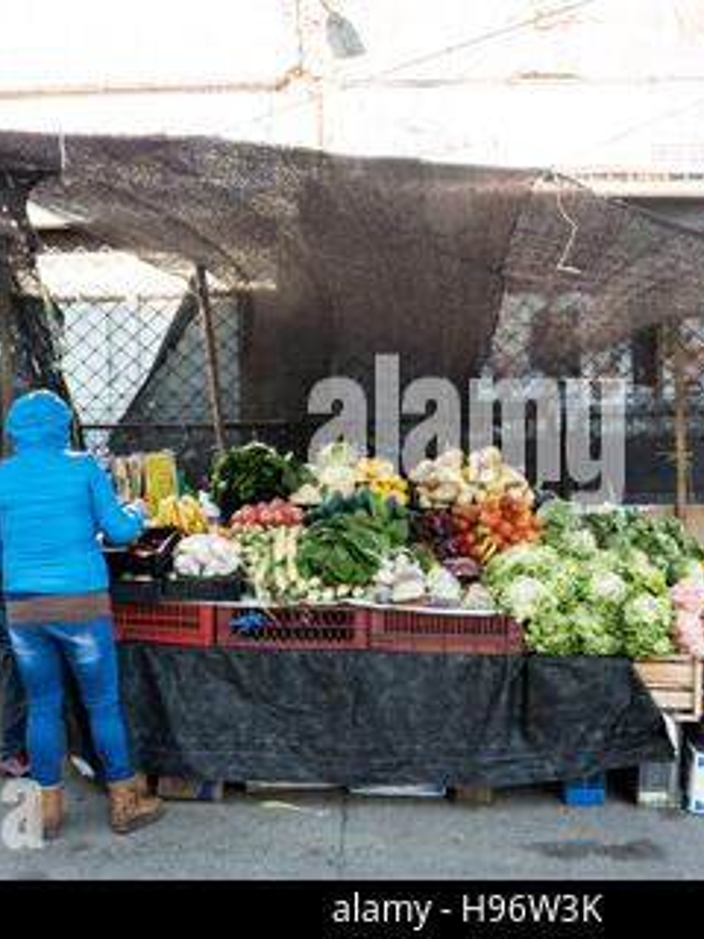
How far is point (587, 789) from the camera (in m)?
4.309
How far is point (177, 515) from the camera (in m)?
5.062
